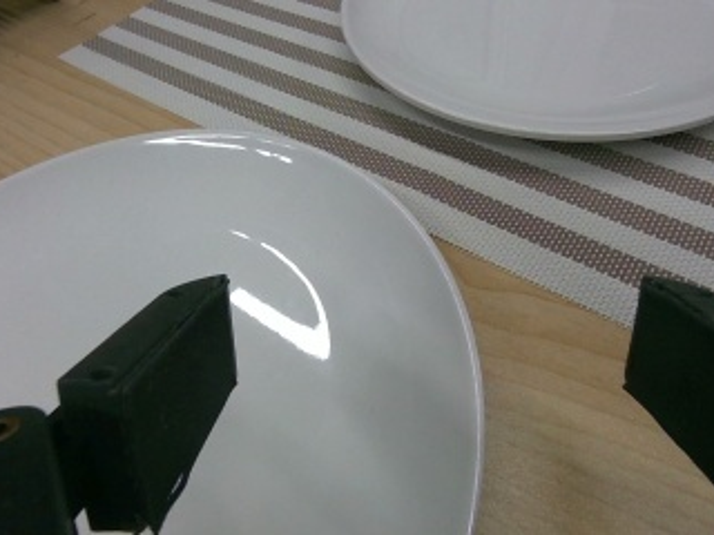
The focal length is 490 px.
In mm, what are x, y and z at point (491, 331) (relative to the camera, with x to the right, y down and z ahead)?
(42, 20, 147)

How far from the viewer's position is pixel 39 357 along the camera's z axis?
159mm

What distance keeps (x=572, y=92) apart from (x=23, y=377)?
0.22 metres

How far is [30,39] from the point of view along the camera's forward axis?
292mm

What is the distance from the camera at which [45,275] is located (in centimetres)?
17.4

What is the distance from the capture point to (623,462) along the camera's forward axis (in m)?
0.12

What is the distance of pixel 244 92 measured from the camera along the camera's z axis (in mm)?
234

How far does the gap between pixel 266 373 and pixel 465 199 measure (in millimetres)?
93

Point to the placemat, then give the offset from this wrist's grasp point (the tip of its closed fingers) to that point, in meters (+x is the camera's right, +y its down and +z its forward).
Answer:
[587, 210], offset (0.066, -0.027, 0.055)

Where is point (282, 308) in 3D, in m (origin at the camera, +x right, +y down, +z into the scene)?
(-0.023, 0.013, 0.156)

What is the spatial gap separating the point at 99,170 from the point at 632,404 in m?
0.19

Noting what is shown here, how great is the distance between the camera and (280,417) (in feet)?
0.45

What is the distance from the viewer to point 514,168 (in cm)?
18.3

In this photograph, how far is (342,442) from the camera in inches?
5.05

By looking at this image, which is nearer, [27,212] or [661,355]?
[661,355]

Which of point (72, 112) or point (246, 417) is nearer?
point (246, 417)

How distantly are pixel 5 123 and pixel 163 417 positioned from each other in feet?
0.81

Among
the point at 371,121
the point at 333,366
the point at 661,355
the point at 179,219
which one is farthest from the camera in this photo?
the point at 371,121
